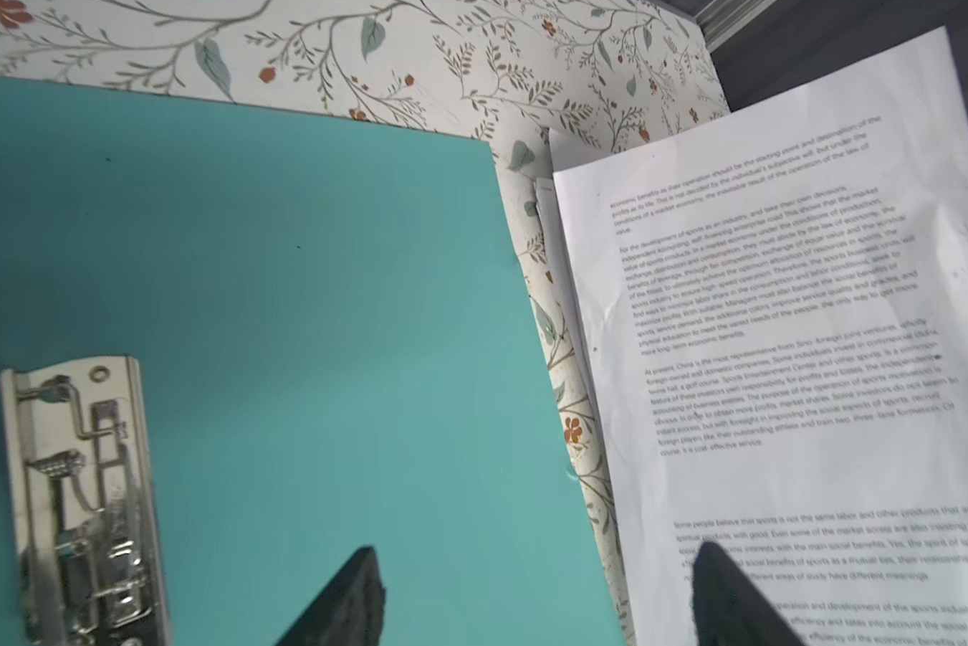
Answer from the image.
(1) Scanning the photo from top to bottom, do you reach the page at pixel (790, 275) before the metal clip?
Solution: Yes
(2) Reading the picture upward from its lower edge, which comes last, the page or the metal clip?
Solution: The page
(3) Which side of the metal clip needs a block so the page can't slide sideways into it, left or right, from the camera's view?
Solution: Right
(4) Moving at the same steady speed straight from the camera, which could the gripper reach last, the metal clip or the page?
Solution: The page
(5) Compared with the page, which side edge of the frame is the metal clip farther from, left or right?
Solution: Right
